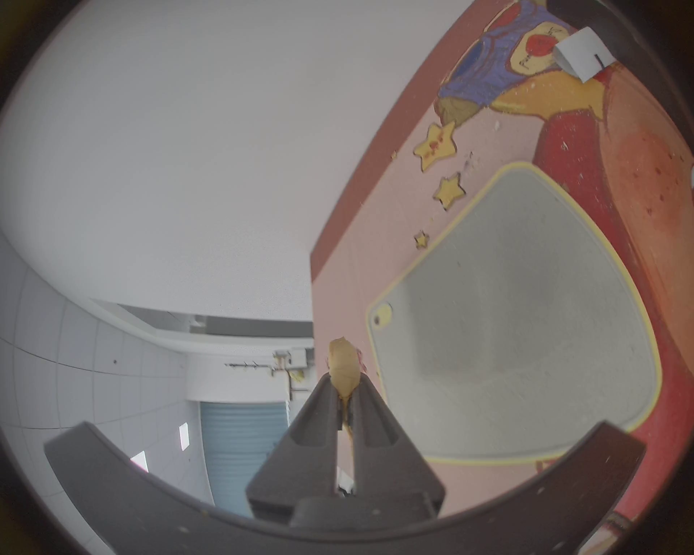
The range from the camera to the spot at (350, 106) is 238 millimetres.
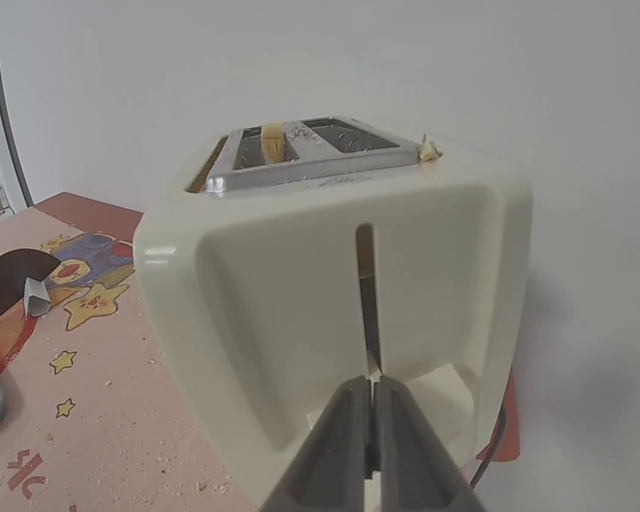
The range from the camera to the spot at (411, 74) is 210 millimetres.
